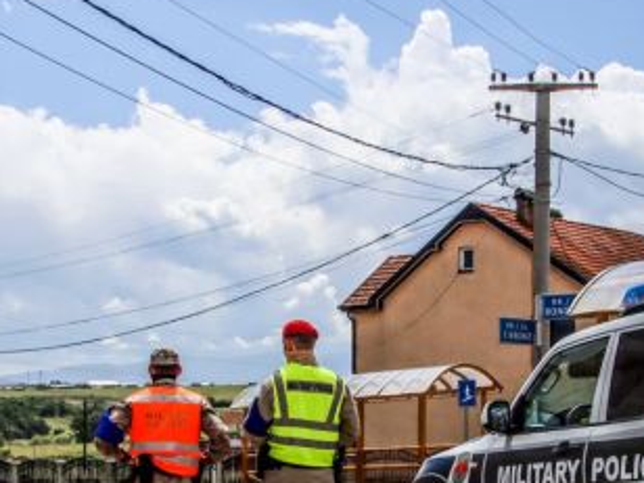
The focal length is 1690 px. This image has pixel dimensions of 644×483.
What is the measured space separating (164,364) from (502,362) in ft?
122

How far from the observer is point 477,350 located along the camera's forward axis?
156 feet

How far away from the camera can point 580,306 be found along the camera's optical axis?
2242 centimetres

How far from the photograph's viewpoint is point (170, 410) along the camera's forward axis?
10.00m

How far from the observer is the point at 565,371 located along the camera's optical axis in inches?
413

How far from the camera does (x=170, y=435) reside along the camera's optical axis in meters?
9.97

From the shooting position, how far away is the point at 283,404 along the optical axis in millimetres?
10023

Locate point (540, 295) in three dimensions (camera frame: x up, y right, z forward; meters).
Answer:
(-0.87, 3.50, 26.96)

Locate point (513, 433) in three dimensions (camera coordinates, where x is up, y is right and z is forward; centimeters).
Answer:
(-123, 122, 1071)

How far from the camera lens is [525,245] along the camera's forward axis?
46.9 metres

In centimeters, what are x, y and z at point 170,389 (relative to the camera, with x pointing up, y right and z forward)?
(-89, -91, 1009)

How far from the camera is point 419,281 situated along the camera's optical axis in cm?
4987

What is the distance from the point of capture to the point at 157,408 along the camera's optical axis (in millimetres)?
9982
